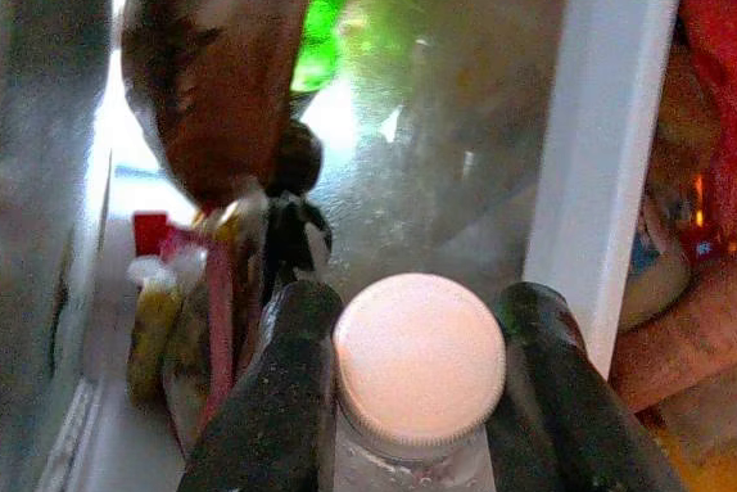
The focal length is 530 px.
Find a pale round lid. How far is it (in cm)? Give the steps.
Position in the image: (417, 342)
Edges: (412, 274), (430, 444)
Size in the image = √((430 − 412)² + (444 − 274)²) = 171 px
True size ≈ 2.8 cm
Depth = focal length × true size / size in the image = 530 × 2.8 / 171 = 8.7 cm
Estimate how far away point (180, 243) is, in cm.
43.2
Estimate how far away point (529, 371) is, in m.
0.07
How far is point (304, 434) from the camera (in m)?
0.06
